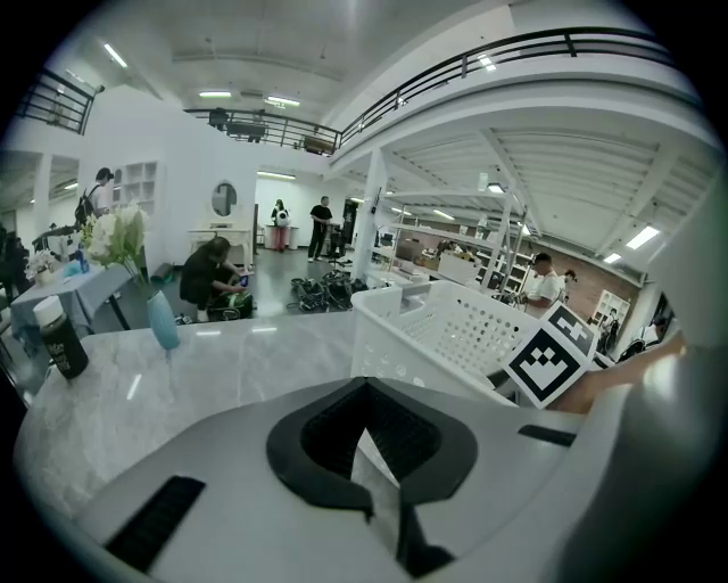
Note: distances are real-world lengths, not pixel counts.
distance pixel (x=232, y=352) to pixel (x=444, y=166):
12.8 feet
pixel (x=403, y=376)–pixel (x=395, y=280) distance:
8.5 feet
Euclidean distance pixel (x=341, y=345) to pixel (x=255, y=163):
11.7 feet
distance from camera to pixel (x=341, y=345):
1.3 feet
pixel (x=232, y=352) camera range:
1.0 feet
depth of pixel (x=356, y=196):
16.8 feet
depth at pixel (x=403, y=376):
0.4 feet
